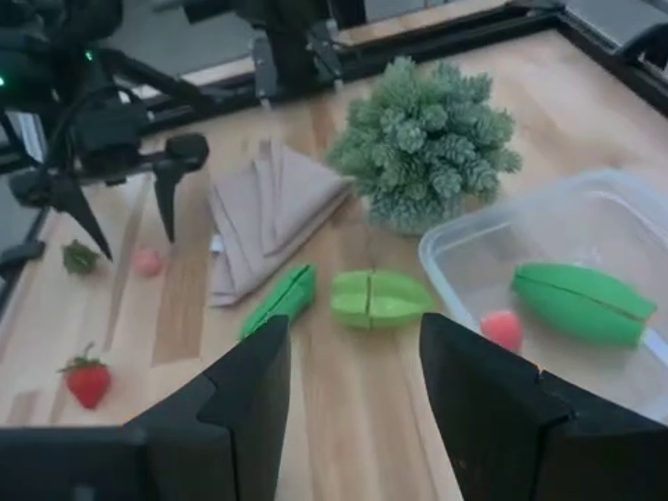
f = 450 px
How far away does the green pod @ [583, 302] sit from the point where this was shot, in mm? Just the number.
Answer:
304
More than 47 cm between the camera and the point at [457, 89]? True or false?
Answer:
False.
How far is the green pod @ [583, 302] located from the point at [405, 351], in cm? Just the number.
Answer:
12.8
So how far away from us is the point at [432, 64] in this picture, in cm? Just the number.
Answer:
63.9
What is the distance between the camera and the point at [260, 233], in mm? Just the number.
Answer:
447
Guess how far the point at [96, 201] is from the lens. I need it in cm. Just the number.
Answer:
57.7
